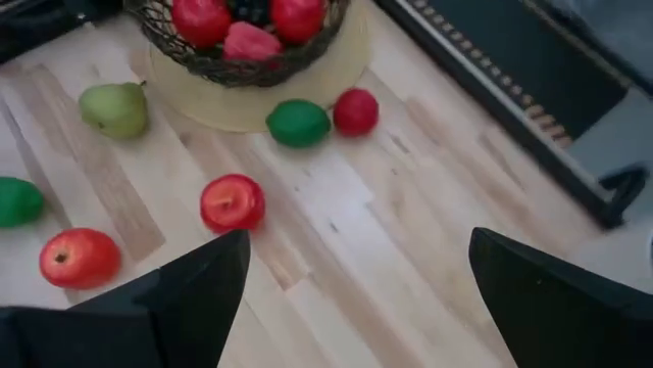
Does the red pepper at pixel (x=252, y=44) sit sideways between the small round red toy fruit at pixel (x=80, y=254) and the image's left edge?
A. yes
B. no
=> B
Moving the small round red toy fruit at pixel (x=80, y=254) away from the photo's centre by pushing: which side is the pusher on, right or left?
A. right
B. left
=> A
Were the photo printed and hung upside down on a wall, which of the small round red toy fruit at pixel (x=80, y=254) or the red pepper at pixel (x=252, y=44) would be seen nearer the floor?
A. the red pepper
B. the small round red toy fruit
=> A
